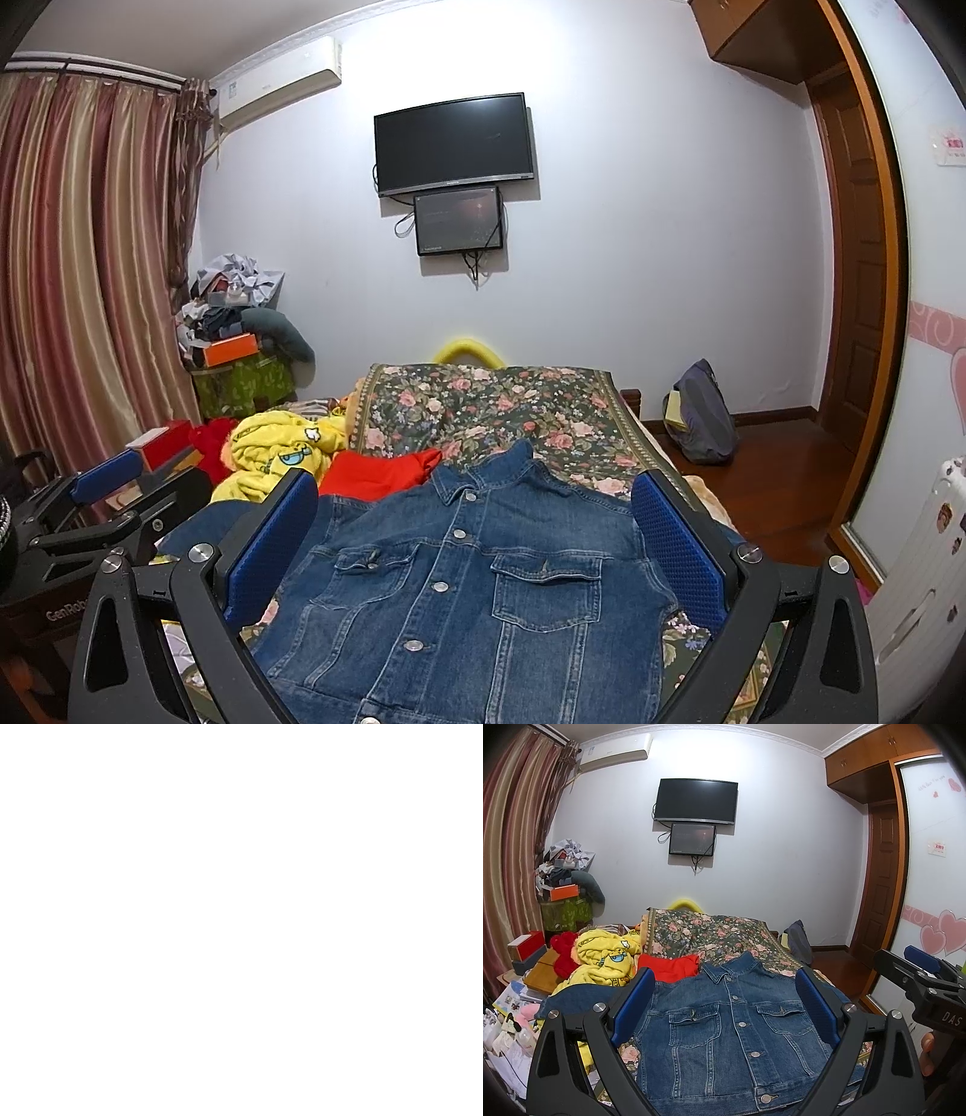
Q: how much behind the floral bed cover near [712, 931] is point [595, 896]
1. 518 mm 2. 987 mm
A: 1.
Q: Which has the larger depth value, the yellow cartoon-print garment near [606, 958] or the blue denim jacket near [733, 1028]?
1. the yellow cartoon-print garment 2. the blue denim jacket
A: 1.
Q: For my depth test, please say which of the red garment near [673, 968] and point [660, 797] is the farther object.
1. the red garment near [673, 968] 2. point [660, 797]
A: 2.
